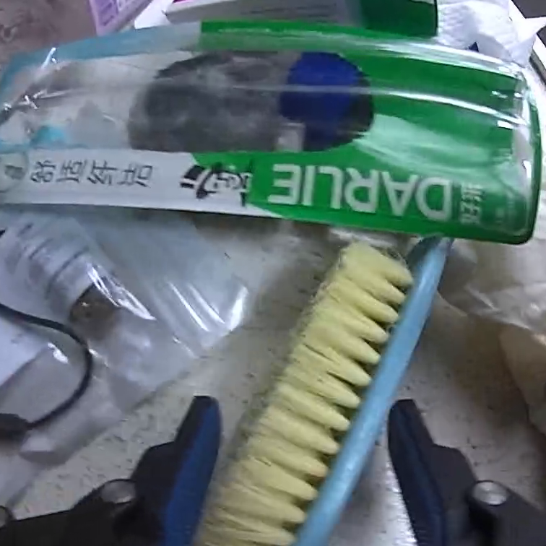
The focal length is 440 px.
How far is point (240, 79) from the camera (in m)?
0.135
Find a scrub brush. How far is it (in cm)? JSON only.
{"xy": [284, 490], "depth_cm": 9.5}
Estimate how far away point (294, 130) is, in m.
0.131
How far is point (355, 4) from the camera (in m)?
0.148
